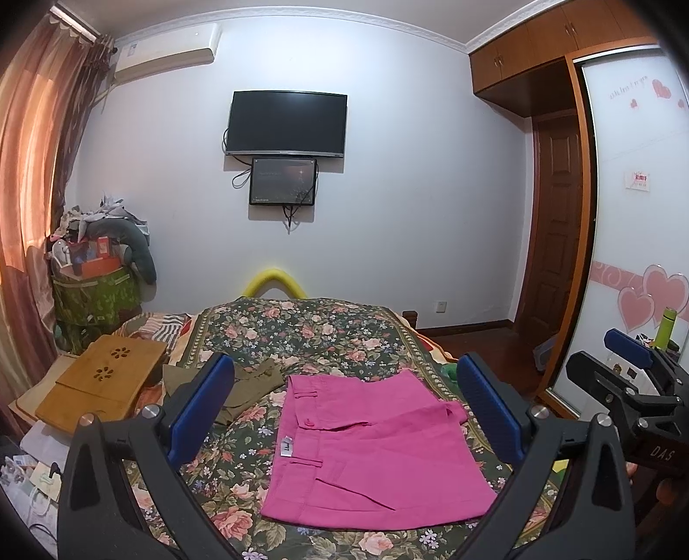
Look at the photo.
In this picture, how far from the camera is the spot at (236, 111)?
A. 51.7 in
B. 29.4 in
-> A.
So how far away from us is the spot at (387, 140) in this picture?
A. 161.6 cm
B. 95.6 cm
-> A.
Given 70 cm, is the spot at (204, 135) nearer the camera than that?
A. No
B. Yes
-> A.
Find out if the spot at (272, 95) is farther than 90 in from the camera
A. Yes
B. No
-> B.
